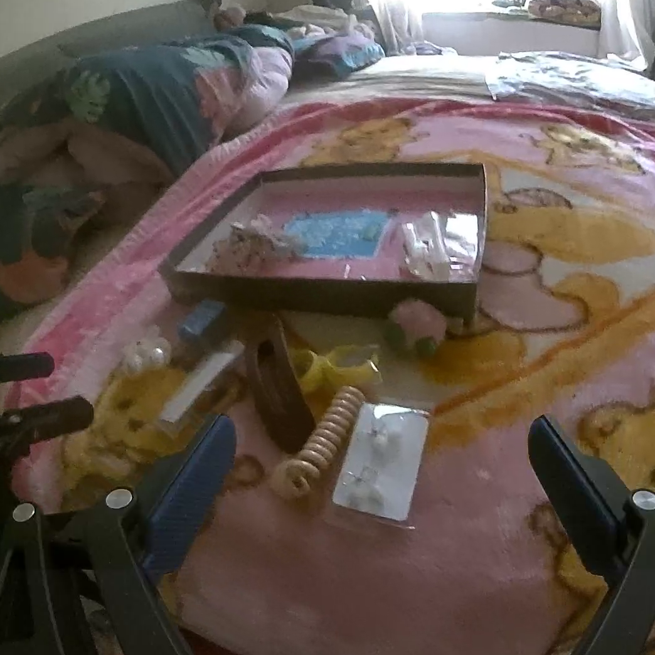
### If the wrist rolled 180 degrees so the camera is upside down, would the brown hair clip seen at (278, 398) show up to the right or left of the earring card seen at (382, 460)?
Right

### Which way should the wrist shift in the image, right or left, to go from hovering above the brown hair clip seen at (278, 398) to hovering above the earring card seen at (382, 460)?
Right

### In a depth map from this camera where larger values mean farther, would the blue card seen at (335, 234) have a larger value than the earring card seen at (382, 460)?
Yes

